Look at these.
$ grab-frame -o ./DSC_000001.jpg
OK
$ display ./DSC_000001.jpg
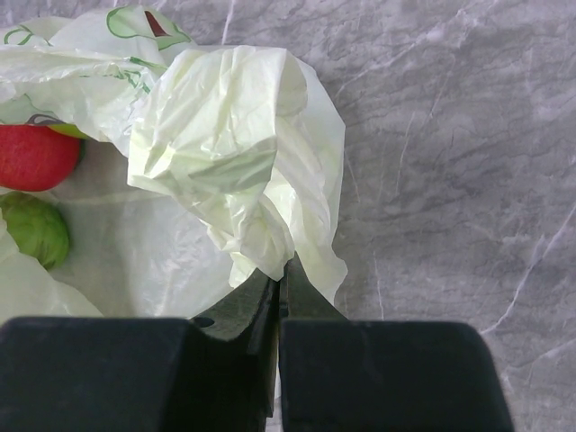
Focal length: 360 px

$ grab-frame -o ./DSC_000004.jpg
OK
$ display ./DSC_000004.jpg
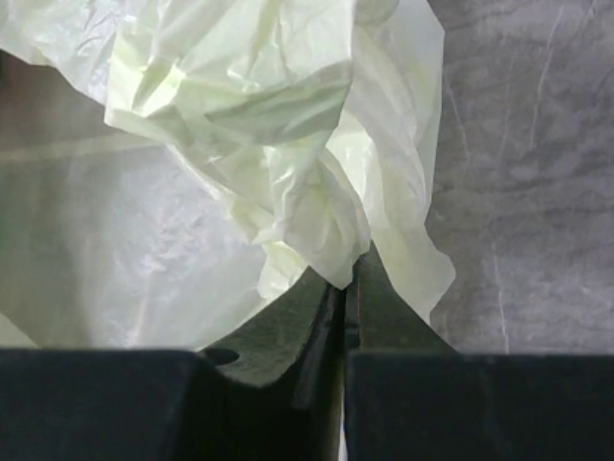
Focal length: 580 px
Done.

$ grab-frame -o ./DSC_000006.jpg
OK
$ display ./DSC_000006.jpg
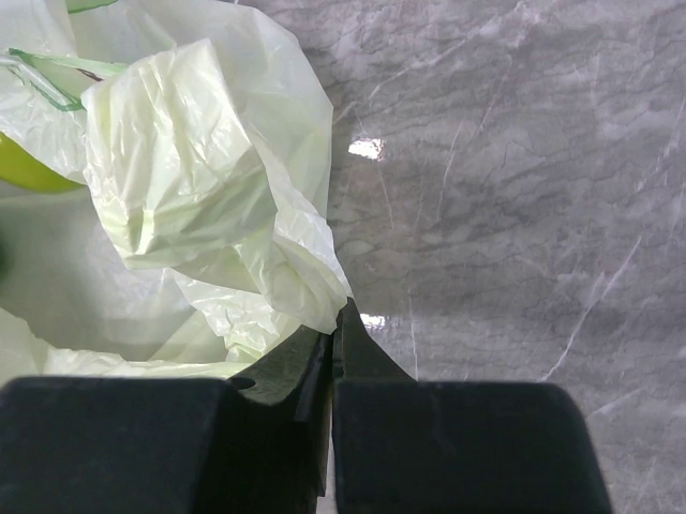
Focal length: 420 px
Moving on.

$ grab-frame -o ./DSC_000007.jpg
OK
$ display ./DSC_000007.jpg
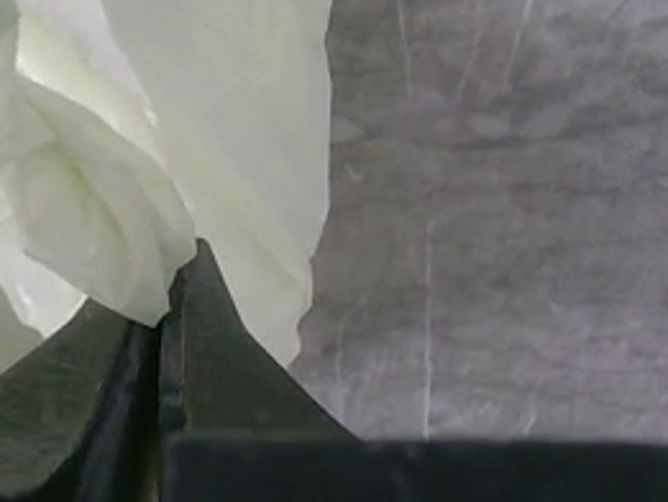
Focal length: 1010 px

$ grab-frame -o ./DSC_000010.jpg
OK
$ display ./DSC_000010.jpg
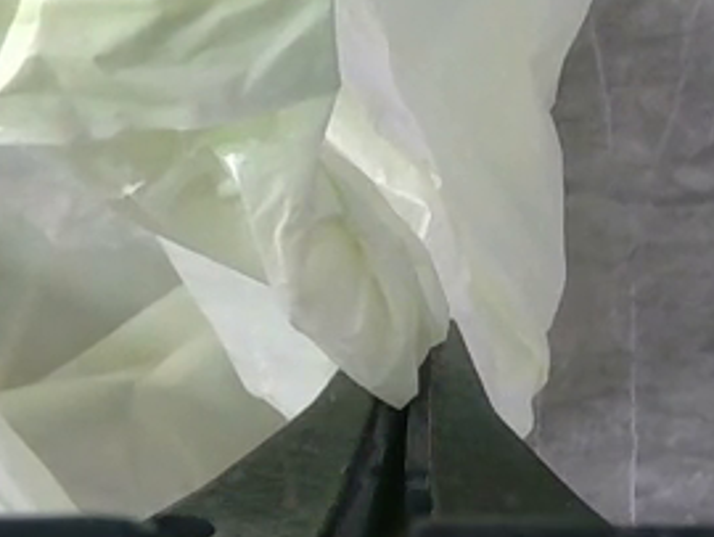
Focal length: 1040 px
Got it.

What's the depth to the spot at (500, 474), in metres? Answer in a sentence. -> It's roughly 0.089 m from the lens.
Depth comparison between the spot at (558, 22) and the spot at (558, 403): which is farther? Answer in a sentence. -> The more distant is the spot at (558, 403).
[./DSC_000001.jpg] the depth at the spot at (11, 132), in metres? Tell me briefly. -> Looks like 0.251 m.
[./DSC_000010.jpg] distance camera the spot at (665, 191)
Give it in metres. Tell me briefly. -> About 0.235 m.
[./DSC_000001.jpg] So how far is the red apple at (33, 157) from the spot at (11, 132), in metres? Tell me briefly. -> 0.021 m or so.
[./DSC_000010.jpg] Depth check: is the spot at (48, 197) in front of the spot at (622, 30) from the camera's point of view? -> No
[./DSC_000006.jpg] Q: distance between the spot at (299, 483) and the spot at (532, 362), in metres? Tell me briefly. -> Best guess: 0.172 m.
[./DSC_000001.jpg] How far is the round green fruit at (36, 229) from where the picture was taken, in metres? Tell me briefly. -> Looks like 0.273 m.
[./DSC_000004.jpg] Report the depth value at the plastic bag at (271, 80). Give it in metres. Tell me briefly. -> About 0.122 m.
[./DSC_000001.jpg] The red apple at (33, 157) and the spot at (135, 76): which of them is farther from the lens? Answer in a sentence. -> It would be the red apple at (33, 157).
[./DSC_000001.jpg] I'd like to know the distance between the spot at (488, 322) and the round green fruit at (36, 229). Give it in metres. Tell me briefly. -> 0.326 m or so.
